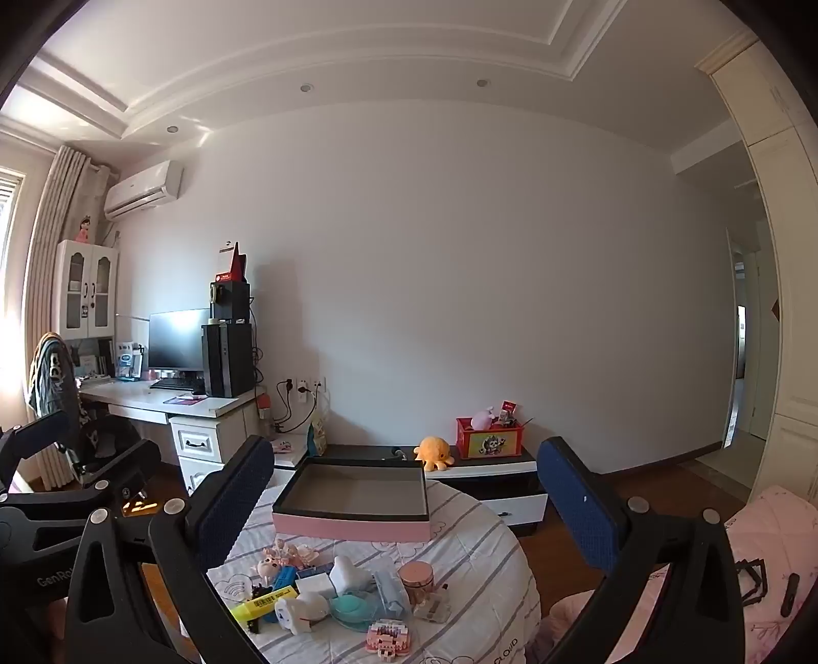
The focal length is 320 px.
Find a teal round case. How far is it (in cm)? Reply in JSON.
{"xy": [353, 608], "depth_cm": 29.3}
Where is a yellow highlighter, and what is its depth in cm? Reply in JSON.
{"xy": [260, 603], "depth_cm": 27.2}
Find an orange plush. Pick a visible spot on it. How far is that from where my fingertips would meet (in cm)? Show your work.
Where the fingertips would meet: pixel (405, 436), depth ≈ 12.9 cm
Orange plush: pixel (433, 452), depth ≈ 143.7 cm
Forward = object depth - fingertip depth = 143.7 - 12.9 = 130.8 cm
Right of the fingertips ≈ 14.2 cm
Down from the fingertips ≈ 45.0 cm
Total distance = √(forward² + right² + down²) = √(130.8² + 14.2² + 45.0²) = 139.1 cm
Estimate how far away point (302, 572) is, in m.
0.368
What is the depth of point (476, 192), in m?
1.671
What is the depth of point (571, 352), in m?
1.715
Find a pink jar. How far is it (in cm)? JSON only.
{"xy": [416, 577], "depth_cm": 33.7}
